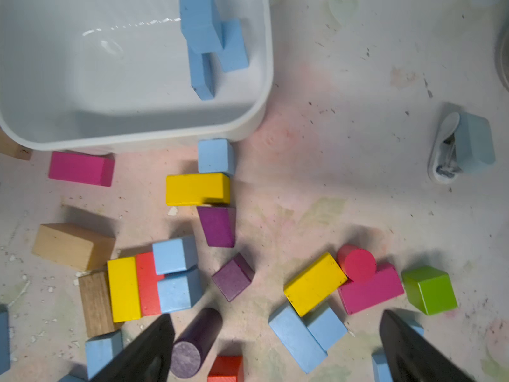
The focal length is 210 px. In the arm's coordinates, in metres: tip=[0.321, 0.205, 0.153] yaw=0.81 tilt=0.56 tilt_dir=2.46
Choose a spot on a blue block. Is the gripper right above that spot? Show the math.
Blue block: pixel (286, 324)
Going straight down, the gripper lands at: (279, 261)
Offset right in the image ≈ 0.008 m
Offset up in the image ≈ -0.055 m
Image right, in the arm's axes = (cos(yaw), sin(yaw)) = (cos(0.81), sin(0.81)) = (0.689, 0.724)
Image up, in the arm's axes = (-sin(yaw), cos(yaw)) = (-0.724, 0.689)
Move = offset right * image right + offset up * image up = 0.008 * (0.689, 0.724) + (-0.055) * (-0.724, 0.689) = (0.045, -0.032) m
New position = tip + move = (0.321, 0.205) + (0.045, -0.032) = (0.366, 0.173) m
Distance to move = sqrt(0.045^2 + (-0.032)^2) = 0.055 m
Lined up (within 0.02 m)? 0.055 >= 0.02, so no
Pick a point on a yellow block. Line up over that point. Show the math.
Yellow block: pixel (322, 277)
Going straight down, the gripper lands at: (279, 261)
Offset right in the image ≈ 0.044 m
Offset up in the image ≈ -0.012 m
Image right, in the arm's axes = (cos(yaw), sin(yaw)) = (cos(0.81), sin(0.81)) = (0.689, 0.724)
Image up, in the arm's axes = (-sin(yaw), cos(yaw)) = (-0.724, 0.689)
Move = offset right * image right + offset up * image up = 0.044 * (0.689, 0.724) + (-0.012) * (-0.724, 0.689) = (0.039, 0.024) m
New position = tip + move = (0.321, 0.205) + (0.039, 0.024) = (0.360, 0.229) m
Distance to move = sqrt(0.039^2 + 0.024^2) = 0.046 m
Lined up before the move (within 0.02 m)? 0.046 >= 0.02, so no
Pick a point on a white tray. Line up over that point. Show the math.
White tray: pixel (93, 90)
Going straight down, the gripper lands at: (279, 261)
Offset right in the image ≈ -0.217 m
Offset up in the image ≈ 0.180 m
Image right, in the arm's axes = (cos(yaw), sin(yaw)) = (cos(0.81), sin(0.81)) = (0.689, 0.724)
Image up, in the arm's axes = (-sin(yaw), cos(yaw)) = (-0.724, 0.689)
Move = offset right * image right + offset up * image up = -0.217 * (0.689, 0.724) + 0.180 * (-0.724, 0.689) = (-0.280, -0.033) m
New position = tip + move = (0.321, 0.205) + (-0.280, -0.033) = (0.041, 0.172) m
Distance to move = sqrt((-0.280)^2 + (-0.033)^2) = 0.282 m
Lined up before the move (within 0.02 m)? 0.282 >= 0.02, so no
